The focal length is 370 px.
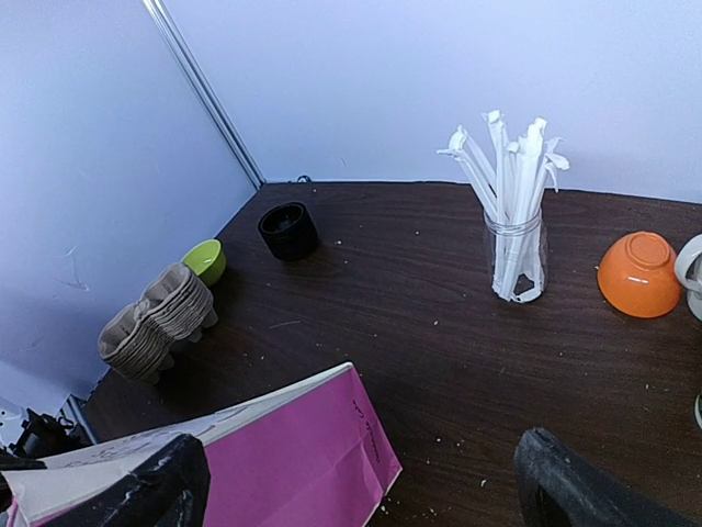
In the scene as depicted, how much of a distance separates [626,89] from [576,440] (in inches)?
17.42

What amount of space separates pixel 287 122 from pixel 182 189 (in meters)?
0.300

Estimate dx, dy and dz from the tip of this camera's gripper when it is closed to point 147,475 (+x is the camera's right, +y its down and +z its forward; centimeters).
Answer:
(-4.9, -0.5, -2.6)

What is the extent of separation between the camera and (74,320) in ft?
2.063

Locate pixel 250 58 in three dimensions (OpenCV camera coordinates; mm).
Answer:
(-220, -421, 680)

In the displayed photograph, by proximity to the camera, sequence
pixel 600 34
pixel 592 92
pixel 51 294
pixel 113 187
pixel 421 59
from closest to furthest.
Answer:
1. pixel 600 34
2. pixel 592 92
3. pixel 421 59
4. pixel 51 294
5. pixel 113 187

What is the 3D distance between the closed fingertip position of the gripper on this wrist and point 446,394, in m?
0.319

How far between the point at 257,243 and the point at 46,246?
0.455m

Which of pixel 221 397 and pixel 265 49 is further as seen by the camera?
pixel 265 49

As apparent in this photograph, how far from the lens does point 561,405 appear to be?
1.049 feet

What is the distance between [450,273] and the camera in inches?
19.76

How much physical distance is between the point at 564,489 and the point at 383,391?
36.1cm

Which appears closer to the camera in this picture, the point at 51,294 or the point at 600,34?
the point at 600,34

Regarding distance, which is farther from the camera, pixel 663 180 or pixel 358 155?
pixel 358 155

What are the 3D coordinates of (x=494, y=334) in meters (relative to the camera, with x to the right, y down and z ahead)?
(0.162, 0.087, 0.411)

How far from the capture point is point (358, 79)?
605mm

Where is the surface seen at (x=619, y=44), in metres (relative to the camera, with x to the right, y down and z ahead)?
(0.339, -0.278, 0.339)

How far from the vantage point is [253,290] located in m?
0.636

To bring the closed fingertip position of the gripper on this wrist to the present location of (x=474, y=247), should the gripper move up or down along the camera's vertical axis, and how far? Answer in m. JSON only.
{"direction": "up", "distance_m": 0.073}

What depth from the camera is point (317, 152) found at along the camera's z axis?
0.797m

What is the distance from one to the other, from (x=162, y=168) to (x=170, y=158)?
0.031m

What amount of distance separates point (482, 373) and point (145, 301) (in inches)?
20.19

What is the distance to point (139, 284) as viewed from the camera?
75.3cm

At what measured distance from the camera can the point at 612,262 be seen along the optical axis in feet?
1.205

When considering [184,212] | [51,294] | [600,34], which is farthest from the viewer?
[184,212]

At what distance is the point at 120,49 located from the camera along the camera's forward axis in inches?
24.12

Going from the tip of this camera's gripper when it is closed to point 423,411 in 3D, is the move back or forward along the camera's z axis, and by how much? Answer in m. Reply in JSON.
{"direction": "forward", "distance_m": 0.286}
